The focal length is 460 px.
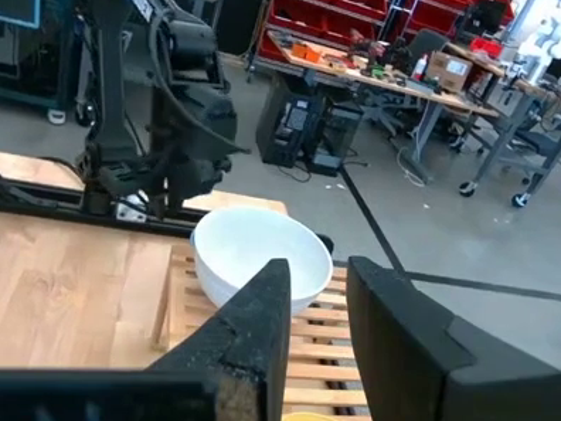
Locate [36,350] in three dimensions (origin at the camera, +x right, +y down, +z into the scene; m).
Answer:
(-0.304, 0.174, 0.564)

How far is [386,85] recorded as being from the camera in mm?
3068

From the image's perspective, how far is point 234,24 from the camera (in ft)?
14.676

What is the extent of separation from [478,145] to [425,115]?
4.875ft

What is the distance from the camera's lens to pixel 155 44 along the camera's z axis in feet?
1.699

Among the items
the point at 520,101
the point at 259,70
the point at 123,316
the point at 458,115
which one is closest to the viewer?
the point at 123,316

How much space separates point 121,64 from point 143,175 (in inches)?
7.79

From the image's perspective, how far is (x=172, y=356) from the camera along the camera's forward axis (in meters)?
0.063

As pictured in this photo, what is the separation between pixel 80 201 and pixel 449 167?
12.451ft

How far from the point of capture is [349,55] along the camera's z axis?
3.329m

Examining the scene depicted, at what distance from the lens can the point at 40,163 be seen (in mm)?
868

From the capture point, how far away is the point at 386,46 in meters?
3.403

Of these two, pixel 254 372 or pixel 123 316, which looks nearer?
pixel 254 372

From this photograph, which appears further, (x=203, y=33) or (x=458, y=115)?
(x=458, y=115)

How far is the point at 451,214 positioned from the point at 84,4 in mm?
3078

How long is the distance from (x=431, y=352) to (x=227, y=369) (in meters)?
0.028

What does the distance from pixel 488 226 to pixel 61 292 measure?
10.657 feet

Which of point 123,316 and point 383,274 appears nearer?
point 383,274

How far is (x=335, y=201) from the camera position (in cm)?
299.7

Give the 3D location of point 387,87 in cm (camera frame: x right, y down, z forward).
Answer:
(71.8, -83.1, 306.6)

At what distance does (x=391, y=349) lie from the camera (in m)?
0.077

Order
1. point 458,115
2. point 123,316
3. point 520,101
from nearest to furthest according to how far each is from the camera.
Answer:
point 123,316
point 520,101
point 458,115

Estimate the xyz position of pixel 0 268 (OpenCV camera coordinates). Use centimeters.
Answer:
(-40.1, 8.3, 64.7)
